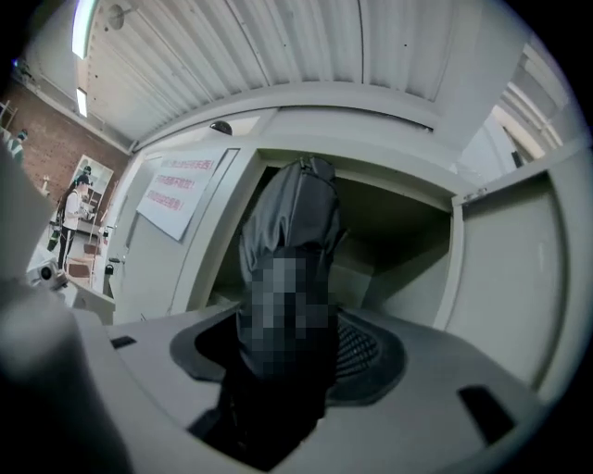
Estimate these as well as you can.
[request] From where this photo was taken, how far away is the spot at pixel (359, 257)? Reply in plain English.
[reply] The estimated depth of the spot at pixel (359, 257) from the camera is 18.8 in.
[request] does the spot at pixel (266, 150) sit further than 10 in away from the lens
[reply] no
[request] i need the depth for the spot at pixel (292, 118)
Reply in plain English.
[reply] In this image, the depth of the spot at pixel (292, 118) is roughly 31.0 in.
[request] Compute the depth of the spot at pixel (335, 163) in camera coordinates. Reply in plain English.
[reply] In camera coordinates, the spot at pixel (335, 163) has a depth of 5.6 in.
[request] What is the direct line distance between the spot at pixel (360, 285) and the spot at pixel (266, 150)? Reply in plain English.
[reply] The direct distance between the spot at pixel (360, 285) and the spot at pixel (266, 150) works out to 19.4 in.
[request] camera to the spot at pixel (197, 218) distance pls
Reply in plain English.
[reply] The depth of the spot at pixel (197, 218) is 6.3 in.
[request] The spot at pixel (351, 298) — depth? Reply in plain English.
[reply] The spot at pixel (351, 298) sits 17.7 in from the camera.
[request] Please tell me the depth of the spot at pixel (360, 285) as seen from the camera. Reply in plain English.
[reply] The depth of the spot at pixel (360, 285) is 17.9 in.
